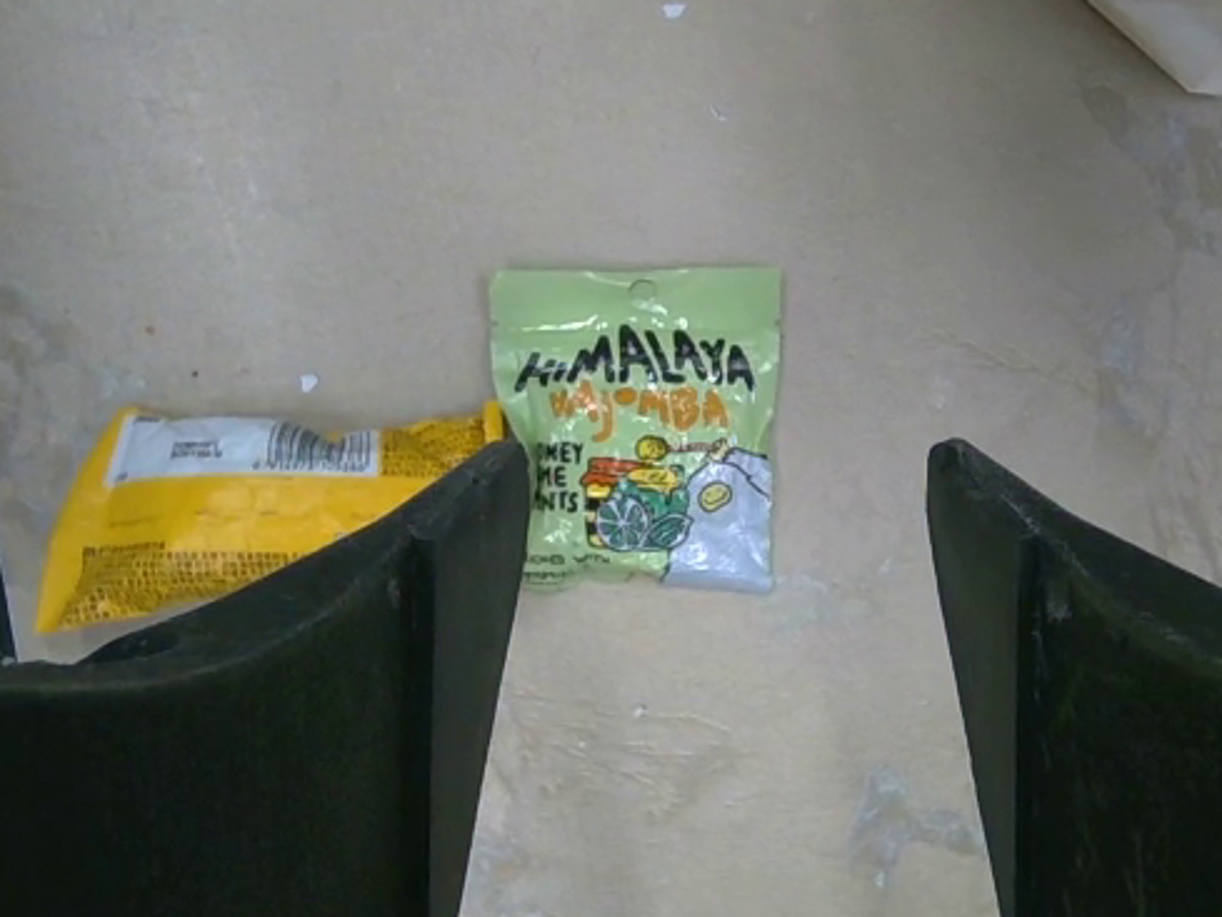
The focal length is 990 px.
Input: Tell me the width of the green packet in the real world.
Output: roughly 78 mm
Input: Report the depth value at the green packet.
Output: Roughly 300 mm from the viewpoint.
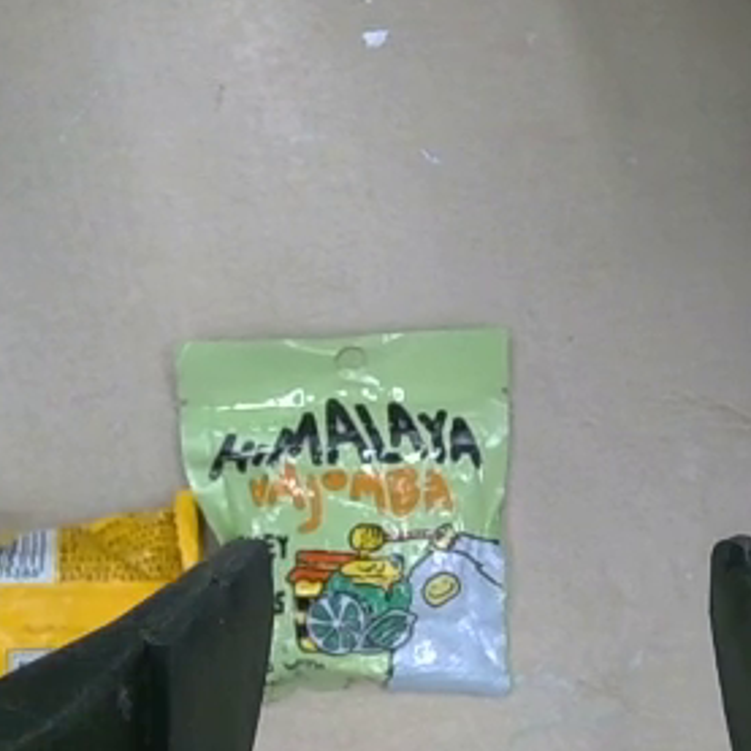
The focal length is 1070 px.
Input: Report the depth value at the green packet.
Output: Roughly 289 mm from the viewpoint.
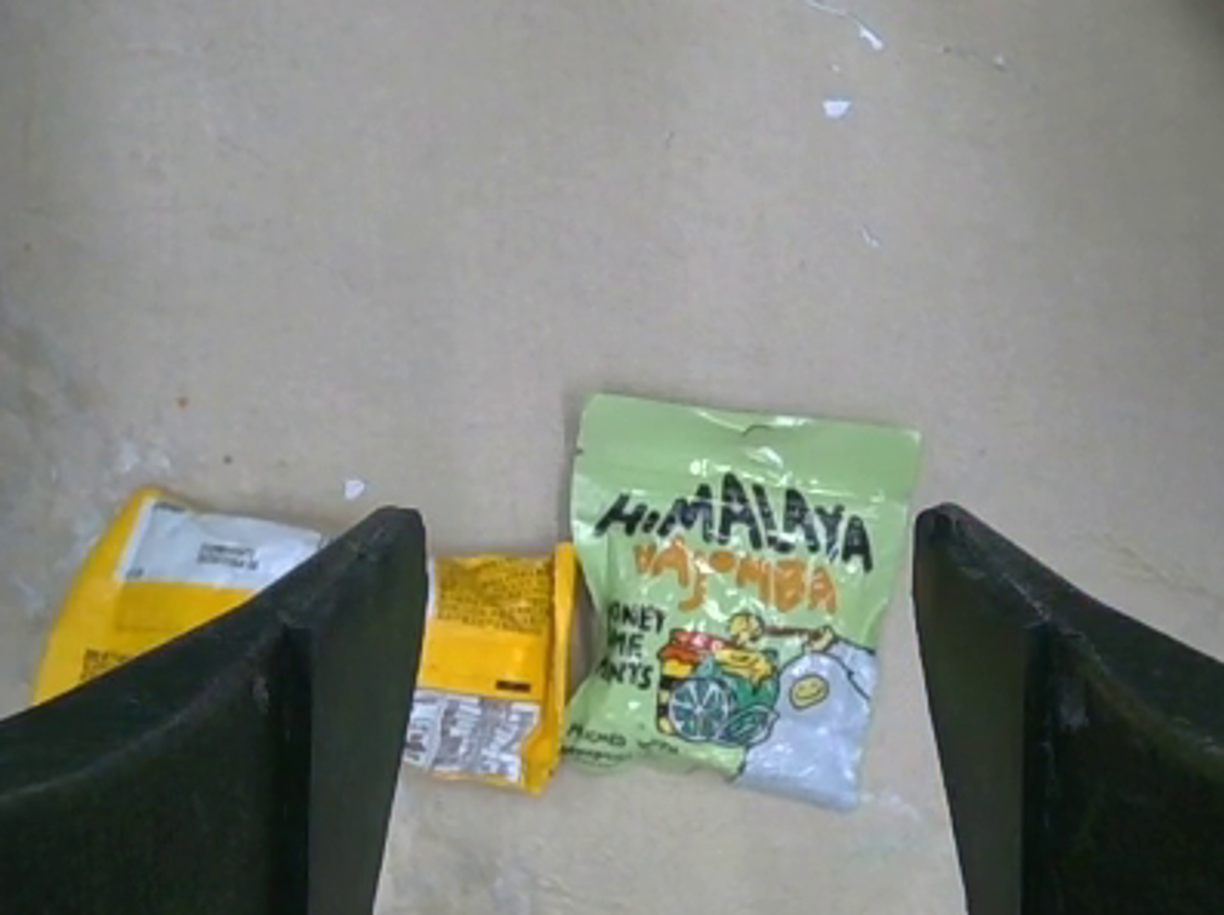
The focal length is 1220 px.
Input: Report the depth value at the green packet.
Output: Roughly 314 mm from the viewpoint.
